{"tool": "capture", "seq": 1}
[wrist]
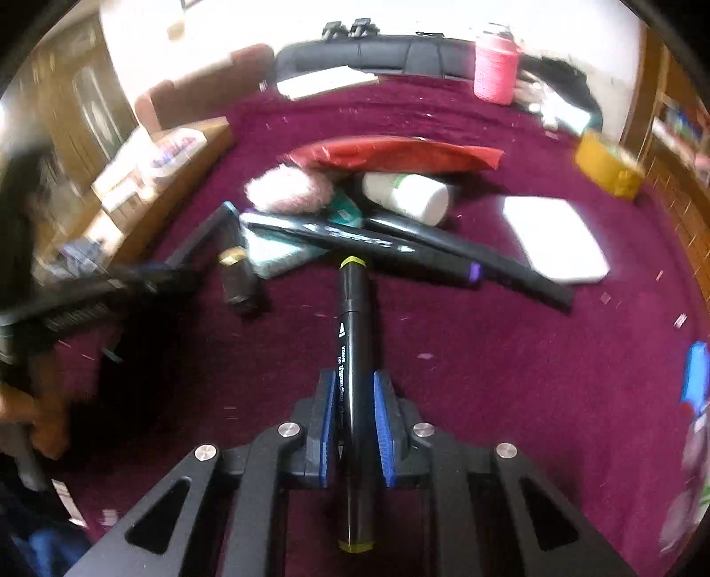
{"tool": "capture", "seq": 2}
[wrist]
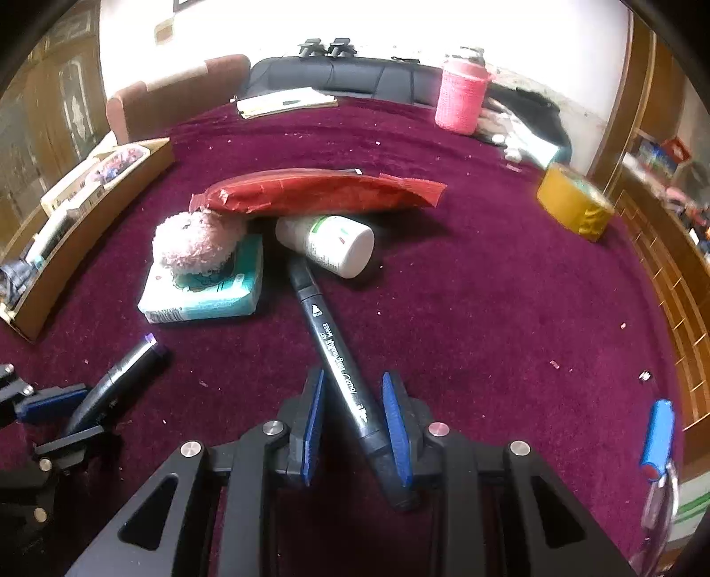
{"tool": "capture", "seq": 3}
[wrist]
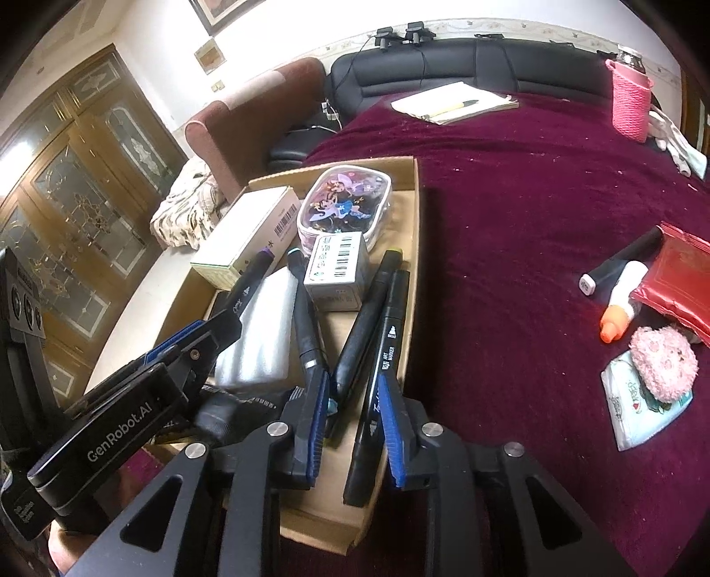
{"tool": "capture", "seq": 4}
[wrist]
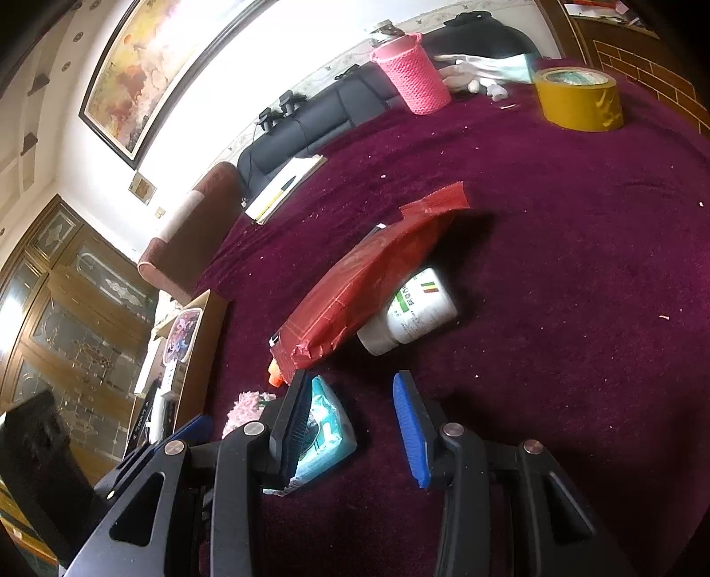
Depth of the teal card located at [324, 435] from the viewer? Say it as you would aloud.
Fifteen centimetres.
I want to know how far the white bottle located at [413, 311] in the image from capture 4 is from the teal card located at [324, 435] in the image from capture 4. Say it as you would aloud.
Nine centimetres.
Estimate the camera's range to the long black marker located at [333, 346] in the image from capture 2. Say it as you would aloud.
Thirteen centimetres.
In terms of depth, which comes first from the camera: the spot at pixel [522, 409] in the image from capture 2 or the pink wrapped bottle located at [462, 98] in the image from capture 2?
The spot at pixel [522, 409] in the image from capture 2.
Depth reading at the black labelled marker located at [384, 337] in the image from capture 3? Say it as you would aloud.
Sixteen centimetres.
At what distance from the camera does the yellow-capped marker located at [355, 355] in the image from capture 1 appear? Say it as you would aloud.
Twelve centimetres.
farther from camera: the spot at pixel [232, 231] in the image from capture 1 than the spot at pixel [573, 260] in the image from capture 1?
Yep.
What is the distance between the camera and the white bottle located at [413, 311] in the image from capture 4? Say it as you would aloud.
Fifteen centimetres.
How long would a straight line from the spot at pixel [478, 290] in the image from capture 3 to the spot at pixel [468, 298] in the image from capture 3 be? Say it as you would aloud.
One centimetre.
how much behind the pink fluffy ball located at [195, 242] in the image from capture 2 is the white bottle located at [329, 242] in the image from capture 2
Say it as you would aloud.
Two centimetres.
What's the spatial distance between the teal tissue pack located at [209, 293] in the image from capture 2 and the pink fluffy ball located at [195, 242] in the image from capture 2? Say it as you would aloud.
Three centimetres.
